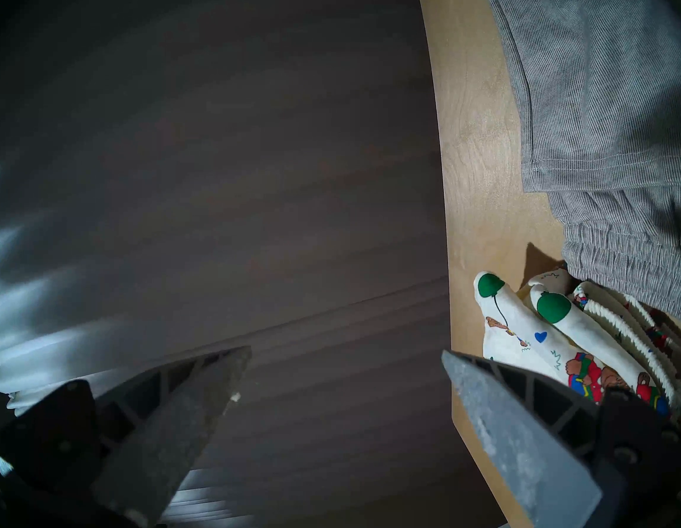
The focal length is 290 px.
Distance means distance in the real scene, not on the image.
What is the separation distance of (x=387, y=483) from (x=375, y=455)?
39.9 centimetres

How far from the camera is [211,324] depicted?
1.005 metres

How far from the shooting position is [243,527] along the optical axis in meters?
1.727

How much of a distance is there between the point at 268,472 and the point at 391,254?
137.6cm

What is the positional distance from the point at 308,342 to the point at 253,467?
898 millimetres

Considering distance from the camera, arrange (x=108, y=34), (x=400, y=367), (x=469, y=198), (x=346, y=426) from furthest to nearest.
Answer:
(x=346, y=426) → (x=400, y=367) → (x=108, y=34) → (x=469, y=198)

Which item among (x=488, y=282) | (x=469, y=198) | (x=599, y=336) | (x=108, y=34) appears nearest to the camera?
(x=599, y=336)

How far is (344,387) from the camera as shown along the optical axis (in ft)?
4.070

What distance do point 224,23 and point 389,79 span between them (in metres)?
0.454

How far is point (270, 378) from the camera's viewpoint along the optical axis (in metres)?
1.157

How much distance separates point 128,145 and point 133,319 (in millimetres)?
596

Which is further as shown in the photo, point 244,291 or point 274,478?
point 274,478

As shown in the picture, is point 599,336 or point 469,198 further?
point 469,198

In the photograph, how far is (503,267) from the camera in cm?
31.9

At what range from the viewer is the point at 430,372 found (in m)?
1.288

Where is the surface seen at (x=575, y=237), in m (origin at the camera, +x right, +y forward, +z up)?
(0.172, 0.188, 0.020)

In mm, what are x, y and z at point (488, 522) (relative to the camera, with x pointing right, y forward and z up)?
(967, 1506, -1692)

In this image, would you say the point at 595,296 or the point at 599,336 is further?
the point at 595,296

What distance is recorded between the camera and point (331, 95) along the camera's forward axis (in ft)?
2.475

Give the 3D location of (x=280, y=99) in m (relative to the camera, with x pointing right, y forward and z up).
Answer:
(-0.161, 0.737, 0.439)

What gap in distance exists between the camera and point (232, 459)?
53.19 inches

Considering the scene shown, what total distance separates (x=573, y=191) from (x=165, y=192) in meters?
0.919

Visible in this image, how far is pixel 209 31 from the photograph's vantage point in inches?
24.80
